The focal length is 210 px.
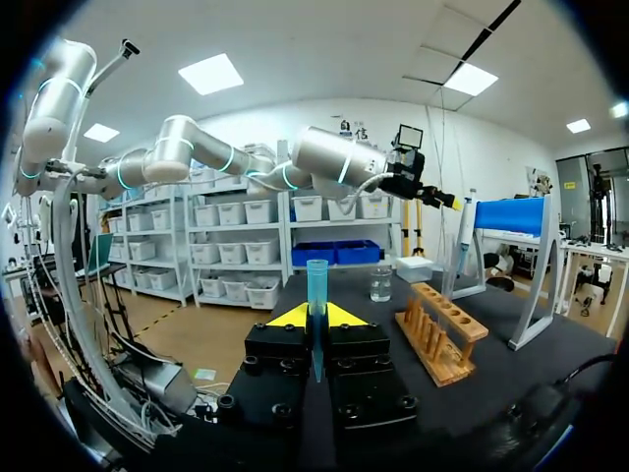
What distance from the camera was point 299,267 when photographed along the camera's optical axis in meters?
1.992

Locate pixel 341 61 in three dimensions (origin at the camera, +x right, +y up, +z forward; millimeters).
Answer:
(242, 1784, 1665)

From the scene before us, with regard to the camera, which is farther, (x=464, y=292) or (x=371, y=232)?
(x=371, y=232)

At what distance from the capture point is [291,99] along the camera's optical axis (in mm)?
2432

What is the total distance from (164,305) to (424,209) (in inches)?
141.86

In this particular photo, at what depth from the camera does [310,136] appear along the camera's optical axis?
1.271ft

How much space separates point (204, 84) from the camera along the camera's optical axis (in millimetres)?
1681

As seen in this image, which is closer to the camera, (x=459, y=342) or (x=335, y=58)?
(x=459, y=342)

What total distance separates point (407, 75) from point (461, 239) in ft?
7.831

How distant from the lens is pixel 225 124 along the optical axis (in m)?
2.494

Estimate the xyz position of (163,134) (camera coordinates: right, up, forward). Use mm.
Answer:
(-414, 253, 394)

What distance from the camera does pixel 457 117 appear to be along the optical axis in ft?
7.874

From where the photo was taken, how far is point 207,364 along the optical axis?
1113 millimetres

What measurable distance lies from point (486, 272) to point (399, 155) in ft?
5.519

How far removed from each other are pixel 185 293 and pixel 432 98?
4.249 metres

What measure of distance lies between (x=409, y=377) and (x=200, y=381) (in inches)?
53.90

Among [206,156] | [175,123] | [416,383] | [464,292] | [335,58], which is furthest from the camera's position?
[335,58]

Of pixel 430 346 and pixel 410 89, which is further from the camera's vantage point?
pixel 410 89

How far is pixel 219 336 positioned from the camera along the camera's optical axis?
59.53 inches

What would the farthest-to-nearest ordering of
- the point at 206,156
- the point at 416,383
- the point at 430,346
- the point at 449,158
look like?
the point at 449,158, the point at 206,156, the point at 430,346, the point at 416,383

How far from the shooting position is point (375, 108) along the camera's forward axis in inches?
95.77

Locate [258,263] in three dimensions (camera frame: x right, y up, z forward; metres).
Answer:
(-0.610, -0.343, 2.042)

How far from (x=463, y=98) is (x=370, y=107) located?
1471 millimetres
